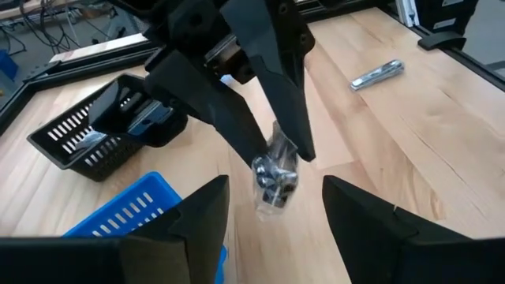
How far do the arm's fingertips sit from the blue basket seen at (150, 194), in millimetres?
168
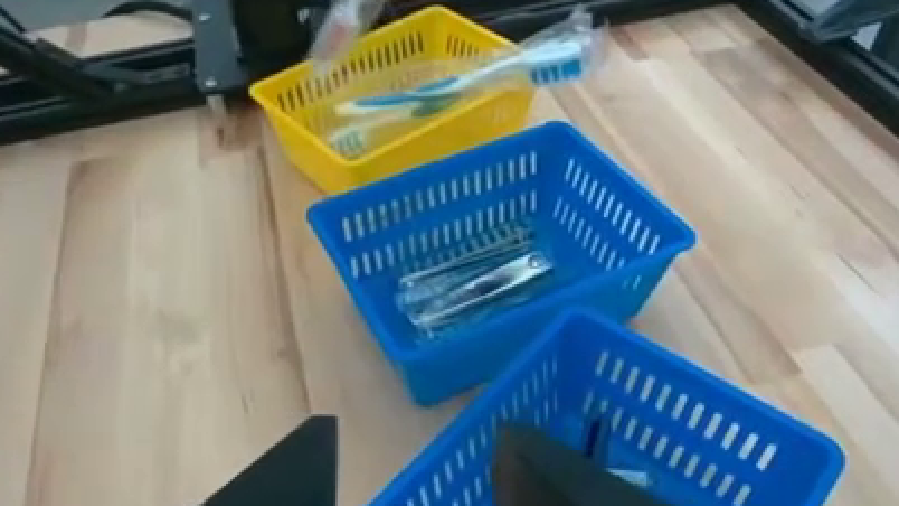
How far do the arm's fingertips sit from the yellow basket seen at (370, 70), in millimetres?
416
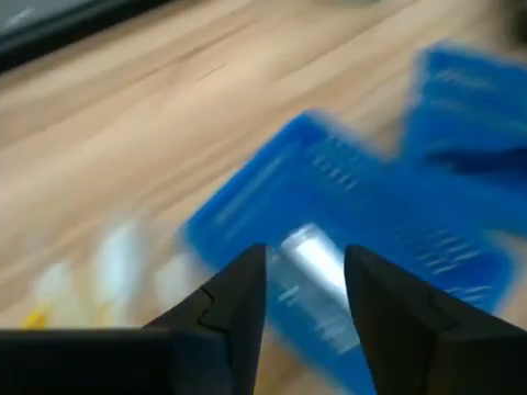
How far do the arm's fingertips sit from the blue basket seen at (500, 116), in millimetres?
261
